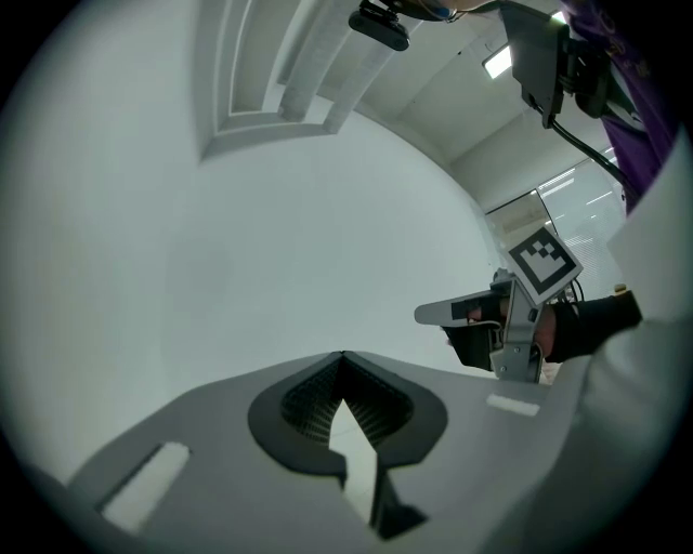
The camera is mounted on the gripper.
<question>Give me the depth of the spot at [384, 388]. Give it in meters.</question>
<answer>0.068 m</answer>
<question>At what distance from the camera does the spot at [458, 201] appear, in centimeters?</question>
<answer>139.1 cm</answer>
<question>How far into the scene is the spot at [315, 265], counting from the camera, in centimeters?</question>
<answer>46.2 cm</answer>
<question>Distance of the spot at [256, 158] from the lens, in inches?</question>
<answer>17.8 in</answer>
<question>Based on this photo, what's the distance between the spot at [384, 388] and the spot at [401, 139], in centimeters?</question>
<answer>175.5 cm</answer>
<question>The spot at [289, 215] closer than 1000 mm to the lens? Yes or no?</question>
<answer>yes</answer>
